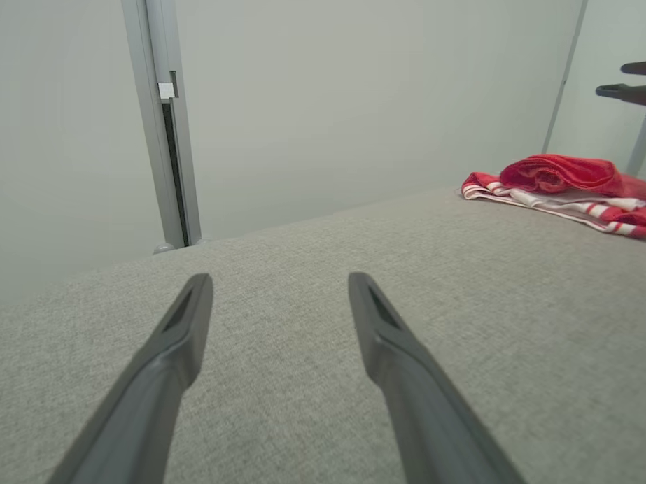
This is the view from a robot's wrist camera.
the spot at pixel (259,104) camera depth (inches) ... 22.7
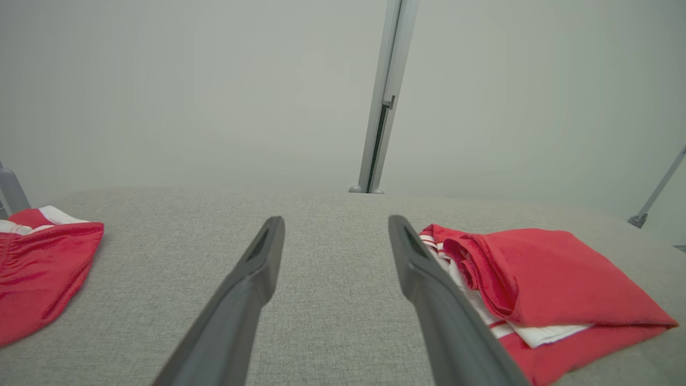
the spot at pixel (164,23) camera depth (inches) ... 21.5
